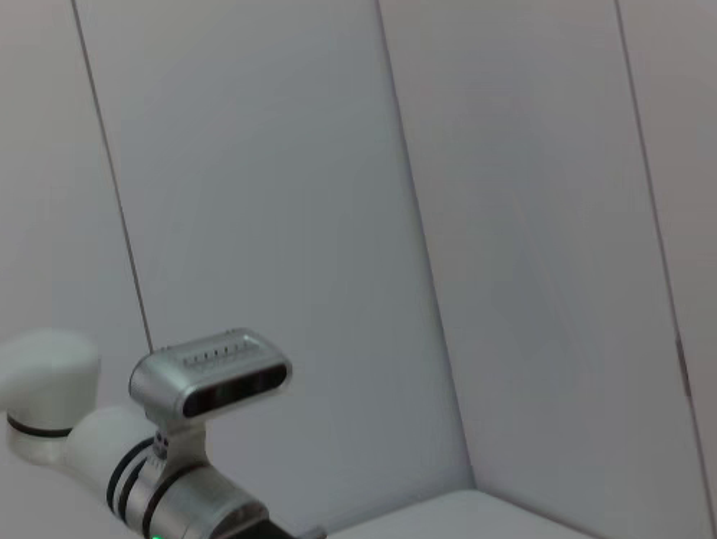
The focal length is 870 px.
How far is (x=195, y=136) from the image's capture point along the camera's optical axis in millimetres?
940

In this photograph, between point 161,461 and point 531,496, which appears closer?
point 161,461

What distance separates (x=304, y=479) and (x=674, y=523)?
413 mm

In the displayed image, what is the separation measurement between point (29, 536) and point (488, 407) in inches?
19.92

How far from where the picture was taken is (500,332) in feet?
3.075

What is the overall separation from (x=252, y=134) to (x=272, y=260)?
0.142m

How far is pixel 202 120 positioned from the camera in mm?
943

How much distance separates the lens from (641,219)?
0.700 meters

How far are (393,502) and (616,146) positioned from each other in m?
0.533

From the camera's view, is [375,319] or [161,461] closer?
[161,461]

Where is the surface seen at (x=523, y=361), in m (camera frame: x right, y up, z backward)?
(0.170, -0.095, -0.908)

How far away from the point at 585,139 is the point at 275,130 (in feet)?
1.225

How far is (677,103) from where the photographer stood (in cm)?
63.9

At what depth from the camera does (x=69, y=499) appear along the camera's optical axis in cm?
89.6

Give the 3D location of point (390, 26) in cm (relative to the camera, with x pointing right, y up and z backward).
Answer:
(3.7, 28.0, -100.5)

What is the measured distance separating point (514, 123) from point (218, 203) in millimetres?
333

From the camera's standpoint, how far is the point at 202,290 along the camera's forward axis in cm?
94.8

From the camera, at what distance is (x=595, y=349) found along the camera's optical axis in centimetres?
79.3

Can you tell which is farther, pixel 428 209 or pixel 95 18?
pixel 428 209

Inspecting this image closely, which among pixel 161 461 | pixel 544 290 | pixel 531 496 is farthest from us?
pixel 531 496

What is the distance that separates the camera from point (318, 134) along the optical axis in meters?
0.999

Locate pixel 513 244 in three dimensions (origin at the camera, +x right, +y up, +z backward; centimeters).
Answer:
(15.5, 2.5, -87.5)

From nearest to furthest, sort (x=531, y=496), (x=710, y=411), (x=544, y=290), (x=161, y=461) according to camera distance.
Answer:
(x=161, y=461) → (x=710, y=411) → (x=544, y=290) → (x=531, y=496)
